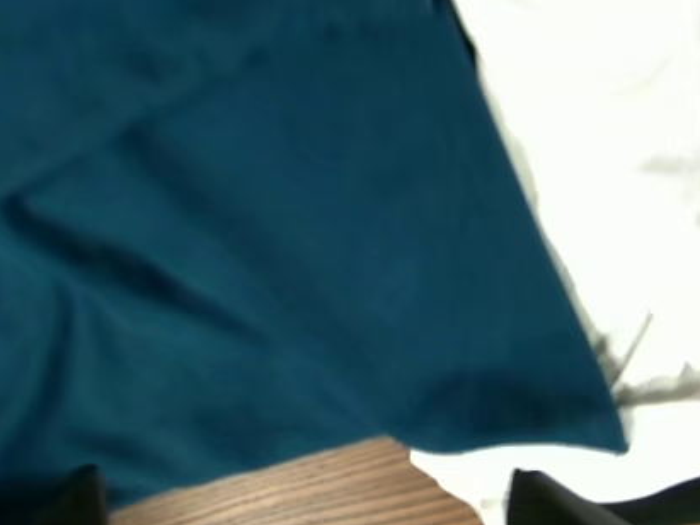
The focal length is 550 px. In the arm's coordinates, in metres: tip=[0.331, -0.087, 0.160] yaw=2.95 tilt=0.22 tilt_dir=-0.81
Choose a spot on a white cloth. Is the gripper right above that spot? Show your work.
White cloth: pixel (658, 86)
Where the gripper would land: (385, 266)
Error right in the image ≈ 0.096 m
Error up in the image ≈ 0.074 m
Image right, in the arm's axes = (cos(yaw), sin(yaw)) = (cos(2.95), sin(2.95)) = (-0.982, 0.190)
Image up, in the arm's axes = (-sin(yaw), cos(yaw)) = (-0.190, -0.982)
Move = error right × image right + error up × image up = 0.096 × (-0.982, 0.190) + 0.074 × (-0.190, -0.982) = (-0.108, -0.054) m
Goal = tip + move = (0.331, -0.087) + (-0.108, -0.054) = (0.223, -0.141) m
Length of the move = √((-0.108)² + (-0.054)²) = 0.121 m
Lined up (within 0.02 m)? 0.121 ≥ 0.02, so no
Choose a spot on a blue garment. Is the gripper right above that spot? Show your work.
Blue garment: pixel (166, 265)
Where the gripper would land: (385, 266)
Error right in the image ≈ -0.109 m
Error up in the image ≈ -0.007 m
Image right, in the arm's axes = (cos(yaw), sin(yaw)) = (cos(2.95), sin(2.95)) = (-0.982, 0.190)
Image up, in the arm's axes = (-sin(yaw), cos(yaw)) = (-0.190, -0.982)
Move = error right × image right + error up × image up = -0.109 × (-0.982, 0.190) + (-0.007) × (-0.190, -0.982) = (0.108, -0.014) m
Goal = tip + move = (0.331, -0.087) + (0.108, -0.014) = (0.439, -0.101) m
Length of the move = √(0.108² + (-0.014)²) = 0.109 m
Lined up (within 0.02 m)? 0.109 ≥ 0.02, so no
